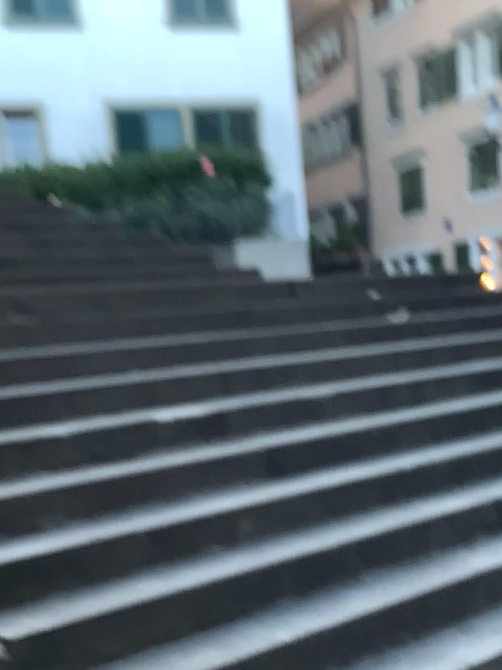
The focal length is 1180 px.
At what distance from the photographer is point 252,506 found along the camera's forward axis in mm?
4496

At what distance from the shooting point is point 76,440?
189 inches

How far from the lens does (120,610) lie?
3642mm

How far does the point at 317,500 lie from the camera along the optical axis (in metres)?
4.70

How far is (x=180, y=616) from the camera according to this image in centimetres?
372

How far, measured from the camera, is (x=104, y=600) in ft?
11.8
